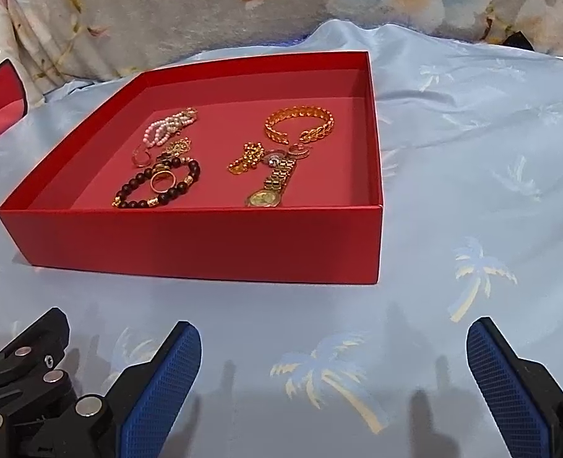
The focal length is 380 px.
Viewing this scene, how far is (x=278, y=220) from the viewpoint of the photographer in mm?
167

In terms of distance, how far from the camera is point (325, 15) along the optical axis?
1.450ft

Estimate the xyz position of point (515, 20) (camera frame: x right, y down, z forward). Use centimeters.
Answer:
(30.1, -28.1, 38.4)

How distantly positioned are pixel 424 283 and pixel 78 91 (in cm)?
55.4

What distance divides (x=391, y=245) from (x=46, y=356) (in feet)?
0.583

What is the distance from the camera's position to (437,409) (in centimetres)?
13.1

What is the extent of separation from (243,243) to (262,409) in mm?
76

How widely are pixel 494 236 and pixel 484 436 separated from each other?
0.122 meters

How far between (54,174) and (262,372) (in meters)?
0.224

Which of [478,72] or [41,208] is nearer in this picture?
[41,208]

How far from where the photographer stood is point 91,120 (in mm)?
304

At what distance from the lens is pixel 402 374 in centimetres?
14.7

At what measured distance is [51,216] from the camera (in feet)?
0.632

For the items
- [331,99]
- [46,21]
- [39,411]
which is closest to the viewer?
[39,411]

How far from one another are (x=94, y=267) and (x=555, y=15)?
1.885 feet

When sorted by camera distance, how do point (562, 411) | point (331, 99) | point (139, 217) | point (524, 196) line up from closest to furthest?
point (562, 411) → point (139, 217) → point (524, 196) → point (331, 99)

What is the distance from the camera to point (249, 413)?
14.4 centimetres

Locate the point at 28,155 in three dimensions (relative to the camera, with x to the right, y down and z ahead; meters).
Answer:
(-0.304, -0.084, 0.377)

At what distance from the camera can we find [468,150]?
0.264m

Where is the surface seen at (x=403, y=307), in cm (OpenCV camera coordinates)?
(5.8, 3.8, 17.4)

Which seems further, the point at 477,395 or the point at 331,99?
the point at 331,99

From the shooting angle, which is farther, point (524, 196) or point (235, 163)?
point (235, 163)

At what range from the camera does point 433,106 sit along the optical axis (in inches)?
12.68
